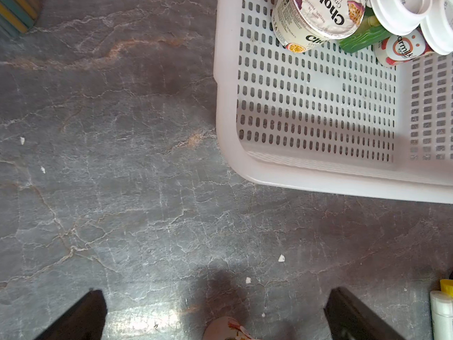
Aligning with the Chobani yogurt at (x=319, y=8). Lateral correction? Vertical correction? No need to be exact. Spell it out.
right one hundred four millimetres, up one hundred seventeen millimetres
Camera-to-Chobani yogurt at (x=319, y=8) range? No need to be exact. Spell it out.
two hundred thirty-four millimetres
